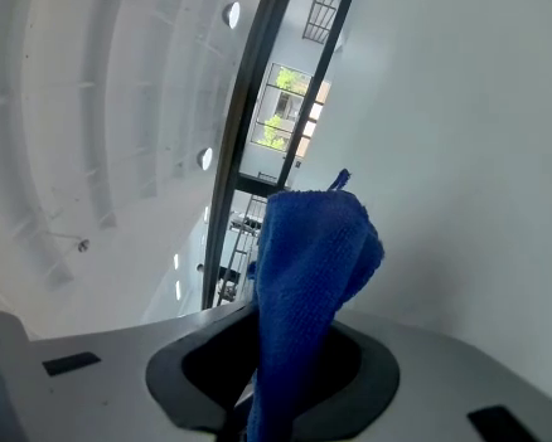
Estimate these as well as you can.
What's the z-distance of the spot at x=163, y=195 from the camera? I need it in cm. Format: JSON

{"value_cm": 447.8}

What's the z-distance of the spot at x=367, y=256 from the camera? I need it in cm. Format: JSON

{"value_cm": 8.8}

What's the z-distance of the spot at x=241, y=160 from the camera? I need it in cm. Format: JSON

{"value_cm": 71.8}

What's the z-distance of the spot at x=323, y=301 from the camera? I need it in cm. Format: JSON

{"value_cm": 7.7}

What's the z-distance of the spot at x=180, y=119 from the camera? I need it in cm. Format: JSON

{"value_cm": 432.4}

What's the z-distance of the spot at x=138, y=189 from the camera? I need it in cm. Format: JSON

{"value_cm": 376.5}

